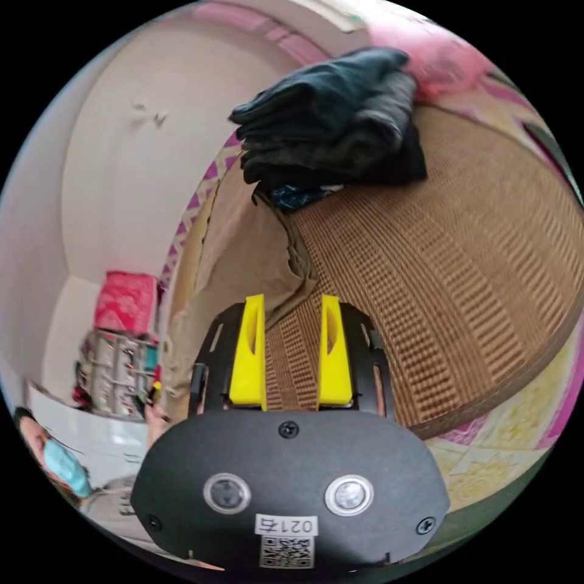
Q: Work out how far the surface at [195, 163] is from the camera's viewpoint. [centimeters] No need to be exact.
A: 137 cm
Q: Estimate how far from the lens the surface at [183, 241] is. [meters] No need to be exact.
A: 2.10 m
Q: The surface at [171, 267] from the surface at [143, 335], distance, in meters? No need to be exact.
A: 1.24 m
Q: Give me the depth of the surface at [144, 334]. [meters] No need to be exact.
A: 2.17 m
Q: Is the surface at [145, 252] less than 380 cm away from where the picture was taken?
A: yes
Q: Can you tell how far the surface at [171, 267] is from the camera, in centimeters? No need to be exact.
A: 243 cm
